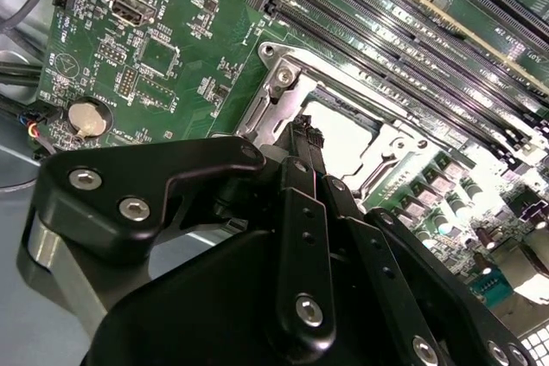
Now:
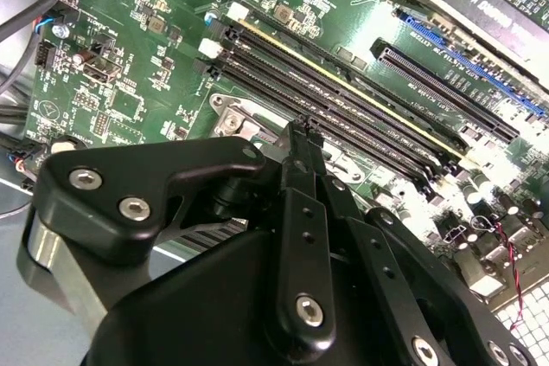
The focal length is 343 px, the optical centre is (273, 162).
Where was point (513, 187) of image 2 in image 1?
out of view
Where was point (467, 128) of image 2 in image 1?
out of view
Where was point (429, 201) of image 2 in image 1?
[512, 170]
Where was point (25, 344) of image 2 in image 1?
[32, 342]
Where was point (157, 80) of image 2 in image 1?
[197, 26]
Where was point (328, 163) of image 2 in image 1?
[392, 126]
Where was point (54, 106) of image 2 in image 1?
[72, 61]
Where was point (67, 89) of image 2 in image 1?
[90, 38]
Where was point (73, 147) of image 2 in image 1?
[93, 111]
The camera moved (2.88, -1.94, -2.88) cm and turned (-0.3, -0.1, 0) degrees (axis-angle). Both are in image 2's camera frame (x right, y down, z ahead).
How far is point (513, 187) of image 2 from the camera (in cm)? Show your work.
In image 1: out of view, so can't triangulate
Estimated depth ≈ 20.7 cm
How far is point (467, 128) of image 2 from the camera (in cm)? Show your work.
In image 1: out of view, so can't triangulate
Estimated depth ≈ 18.9 cm
